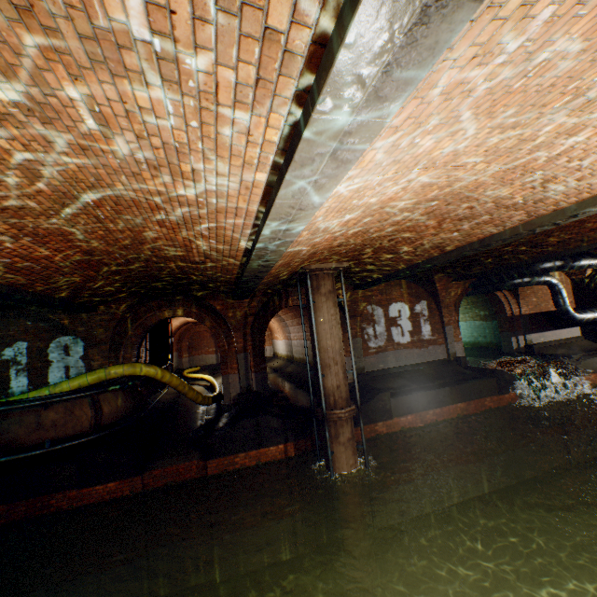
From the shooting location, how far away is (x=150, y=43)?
1681mm

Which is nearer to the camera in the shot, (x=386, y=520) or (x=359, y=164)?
(x=359, y=164)

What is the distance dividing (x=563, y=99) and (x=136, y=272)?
7.95 metres

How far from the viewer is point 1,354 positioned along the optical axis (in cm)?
1009

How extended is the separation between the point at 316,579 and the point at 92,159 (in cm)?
1197

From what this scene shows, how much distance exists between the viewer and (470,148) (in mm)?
3398

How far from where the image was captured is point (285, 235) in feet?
13.9

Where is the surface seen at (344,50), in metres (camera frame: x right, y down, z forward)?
(0.23, -1.23, 1.48)

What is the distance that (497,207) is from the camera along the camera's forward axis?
515 cm

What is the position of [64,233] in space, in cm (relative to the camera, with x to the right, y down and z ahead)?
(-347, -96, 444)

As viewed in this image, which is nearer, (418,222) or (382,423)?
(418,222)

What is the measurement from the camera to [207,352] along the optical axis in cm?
3128

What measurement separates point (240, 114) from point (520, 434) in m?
15.8

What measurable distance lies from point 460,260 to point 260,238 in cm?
947

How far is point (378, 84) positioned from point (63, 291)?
8.29 meters

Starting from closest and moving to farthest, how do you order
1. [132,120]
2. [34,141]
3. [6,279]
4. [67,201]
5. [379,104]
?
[379,104] → [132,120] → [34,141] → [67,201] → [6,279]

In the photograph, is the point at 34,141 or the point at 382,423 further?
the point at 382,423

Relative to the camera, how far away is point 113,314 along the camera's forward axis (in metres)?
10.3

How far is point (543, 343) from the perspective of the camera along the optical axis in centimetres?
1631

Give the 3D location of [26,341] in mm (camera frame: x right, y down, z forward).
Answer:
(-9394, 1499, 10312)

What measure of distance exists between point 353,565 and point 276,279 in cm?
834

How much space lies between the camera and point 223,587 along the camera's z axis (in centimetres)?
879

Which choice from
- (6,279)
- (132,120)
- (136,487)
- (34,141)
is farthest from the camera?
(136,487)
